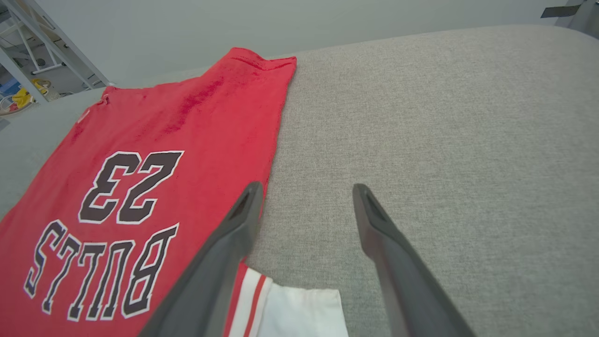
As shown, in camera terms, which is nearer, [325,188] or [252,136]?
[325,188]

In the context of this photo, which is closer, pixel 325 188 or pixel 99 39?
pixel 325 188

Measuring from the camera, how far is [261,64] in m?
0.312

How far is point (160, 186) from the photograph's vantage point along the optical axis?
0.224 metres

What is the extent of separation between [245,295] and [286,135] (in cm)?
14.7

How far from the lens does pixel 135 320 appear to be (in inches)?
6.37

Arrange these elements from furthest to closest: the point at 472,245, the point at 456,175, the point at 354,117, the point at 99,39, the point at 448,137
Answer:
the point at 99,39
the point at 354,117
the point at 448,137
the point at 456,175
the point at 472,245

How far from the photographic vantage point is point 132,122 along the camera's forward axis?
0.294 m

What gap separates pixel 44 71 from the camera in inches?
70.66

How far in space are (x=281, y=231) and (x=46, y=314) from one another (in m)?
0.212

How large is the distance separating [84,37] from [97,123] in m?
0.505

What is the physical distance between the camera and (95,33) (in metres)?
0.583

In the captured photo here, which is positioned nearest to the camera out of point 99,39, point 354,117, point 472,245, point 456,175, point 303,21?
point 472,245

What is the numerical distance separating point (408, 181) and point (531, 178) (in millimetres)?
90

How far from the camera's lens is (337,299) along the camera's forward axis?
146 millimetres

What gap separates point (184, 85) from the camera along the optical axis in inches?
12.73

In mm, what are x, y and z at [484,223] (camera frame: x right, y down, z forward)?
(128, 39, 154)

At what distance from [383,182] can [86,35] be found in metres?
0.841

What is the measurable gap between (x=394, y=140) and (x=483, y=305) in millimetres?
133

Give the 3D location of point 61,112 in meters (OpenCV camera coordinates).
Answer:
(-0.419, -0.097, 0.388)

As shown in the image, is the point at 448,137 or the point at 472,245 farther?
the point at 448,137

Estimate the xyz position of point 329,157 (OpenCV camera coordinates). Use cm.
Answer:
(2.8, -0.9, 20.9)

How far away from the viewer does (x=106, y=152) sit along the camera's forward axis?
26.7 centimetres
